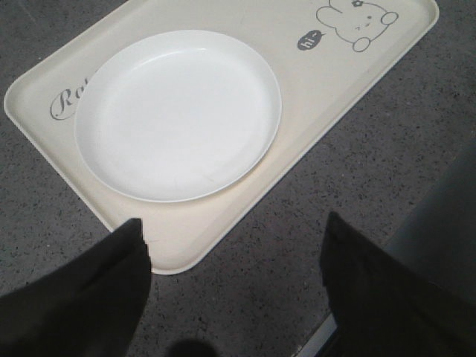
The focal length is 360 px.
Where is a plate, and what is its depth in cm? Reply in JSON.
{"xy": [179, 114], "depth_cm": 34.5}
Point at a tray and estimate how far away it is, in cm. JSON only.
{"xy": [328, 50], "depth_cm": 36.7}
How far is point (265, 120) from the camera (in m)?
0.331
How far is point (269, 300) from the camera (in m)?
0.263
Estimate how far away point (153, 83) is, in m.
0.366
